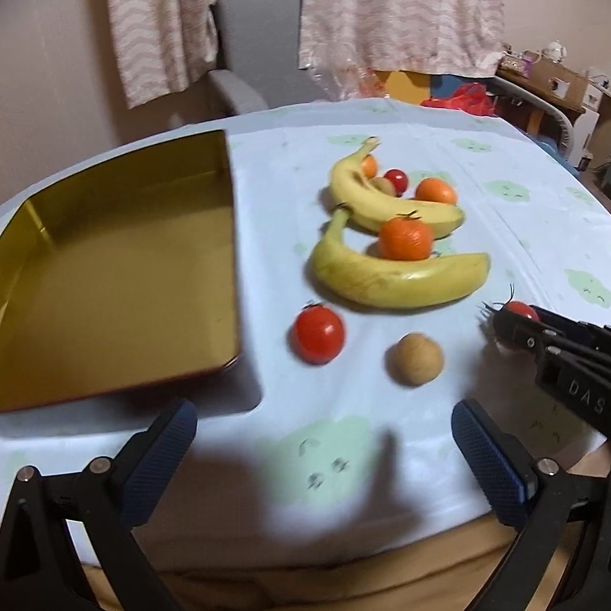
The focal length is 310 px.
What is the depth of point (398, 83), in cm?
89.8
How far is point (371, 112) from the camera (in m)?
0.412
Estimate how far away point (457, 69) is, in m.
0.898
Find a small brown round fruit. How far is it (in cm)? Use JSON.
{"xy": [419, 356], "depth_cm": 15.5}
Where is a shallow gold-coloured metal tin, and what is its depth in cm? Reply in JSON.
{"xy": [104, 288], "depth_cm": 20.7}
